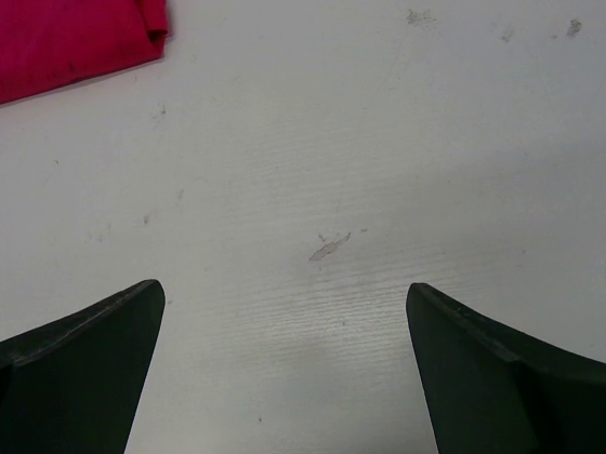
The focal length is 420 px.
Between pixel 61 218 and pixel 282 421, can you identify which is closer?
pixel 282 421

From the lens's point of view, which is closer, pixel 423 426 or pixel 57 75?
pixel 423 426

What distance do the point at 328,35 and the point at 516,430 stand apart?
0.29 meters

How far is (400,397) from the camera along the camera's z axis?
0.719 feet

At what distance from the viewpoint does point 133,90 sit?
0.33 meters

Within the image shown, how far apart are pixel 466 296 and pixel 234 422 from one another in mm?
148

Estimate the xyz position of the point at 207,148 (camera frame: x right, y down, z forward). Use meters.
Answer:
(-0.067, -0.055, 0.299)

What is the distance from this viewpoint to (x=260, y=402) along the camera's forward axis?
236 mm

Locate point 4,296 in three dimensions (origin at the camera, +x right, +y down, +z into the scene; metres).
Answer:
(-0.218, 0.051, 0.303)

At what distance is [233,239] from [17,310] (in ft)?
0.56

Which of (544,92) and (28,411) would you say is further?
(544,92)

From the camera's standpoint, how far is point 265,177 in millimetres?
280

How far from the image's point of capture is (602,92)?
244mm

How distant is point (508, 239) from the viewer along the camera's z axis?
0.23 metres

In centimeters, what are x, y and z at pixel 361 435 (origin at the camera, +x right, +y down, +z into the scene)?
(3.1, 11.0, 21.8)

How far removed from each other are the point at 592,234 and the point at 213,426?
0.23 m

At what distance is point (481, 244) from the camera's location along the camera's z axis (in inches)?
9.19

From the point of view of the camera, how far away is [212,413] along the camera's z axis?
240 mm

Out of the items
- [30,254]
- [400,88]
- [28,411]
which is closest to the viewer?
[28,411]

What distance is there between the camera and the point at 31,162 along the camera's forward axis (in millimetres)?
337

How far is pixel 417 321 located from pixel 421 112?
169mm

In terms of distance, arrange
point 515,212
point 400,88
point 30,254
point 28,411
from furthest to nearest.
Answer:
point 30,254 → point 400,88 → point 515,212 → point 28,411

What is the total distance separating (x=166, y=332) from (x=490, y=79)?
0.26 metres
